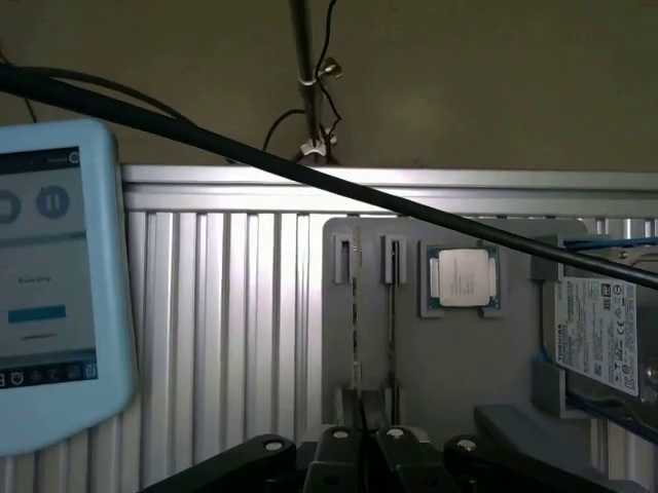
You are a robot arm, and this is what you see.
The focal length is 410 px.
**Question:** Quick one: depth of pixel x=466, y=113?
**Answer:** about 1.186 m

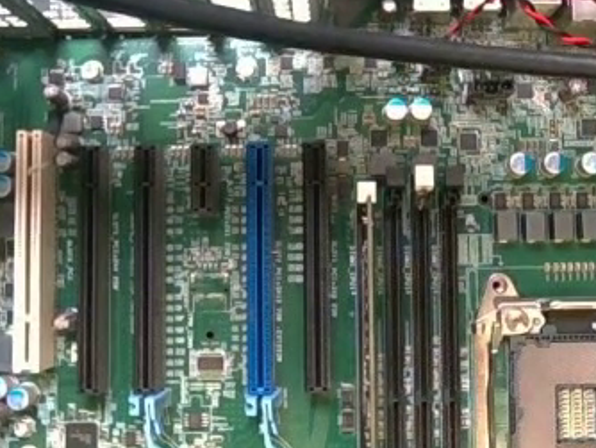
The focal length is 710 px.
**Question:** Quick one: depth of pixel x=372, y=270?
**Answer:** about 0.257 m

